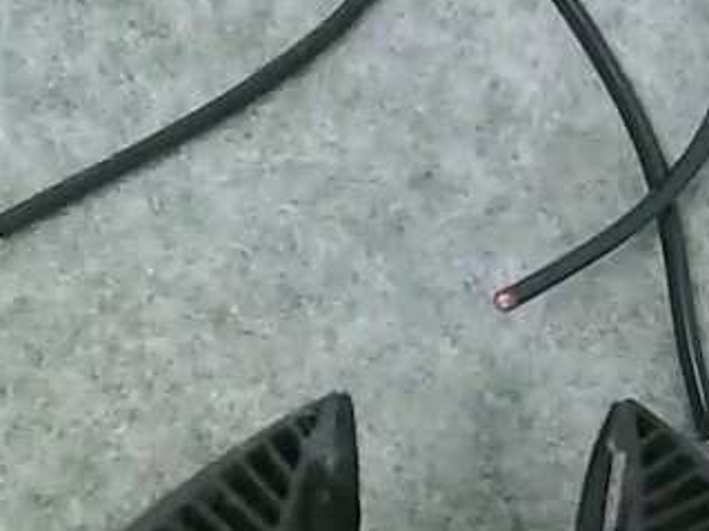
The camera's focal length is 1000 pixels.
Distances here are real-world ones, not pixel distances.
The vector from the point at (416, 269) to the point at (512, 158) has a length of 3 cm.
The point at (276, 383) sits 16 cm from the camera.
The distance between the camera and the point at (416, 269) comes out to 17 cm.
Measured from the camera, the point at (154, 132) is 18 cm away.
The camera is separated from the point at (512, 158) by 18 cm.
